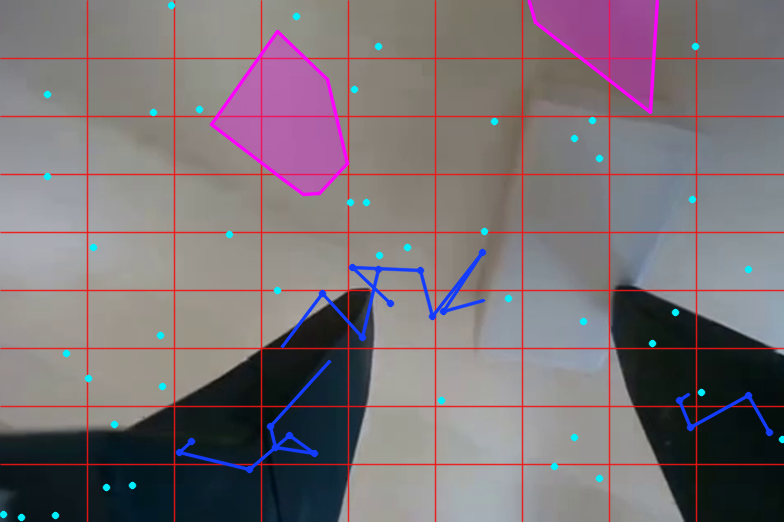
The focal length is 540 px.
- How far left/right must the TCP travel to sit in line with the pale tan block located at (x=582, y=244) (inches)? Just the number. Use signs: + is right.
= 0.8
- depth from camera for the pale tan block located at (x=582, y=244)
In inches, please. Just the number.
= 4.8
